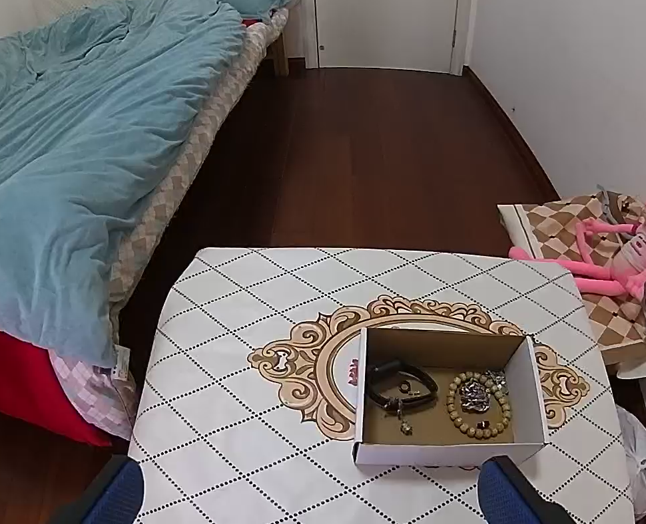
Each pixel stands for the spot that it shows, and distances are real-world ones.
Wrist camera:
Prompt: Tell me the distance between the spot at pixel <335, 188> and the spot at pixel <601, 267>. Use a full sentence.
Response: The spot at pixel <601, 267> lies at a distance from the spot at pixel <335, 188> of about 89.6 cm.

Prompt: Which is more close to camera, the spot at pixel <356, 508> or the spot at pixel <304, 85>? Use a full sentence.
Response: Measured from the camera, the closer of the spot at pixel <356, 508> and the spot at pixel <304, 85> is the spot at pixel <356, 508>.

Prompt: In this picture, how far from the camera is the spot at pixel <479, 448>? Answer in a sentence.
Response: The distance between the camera and the spot at pixel <479, 448> comes out to 30.9 cm.

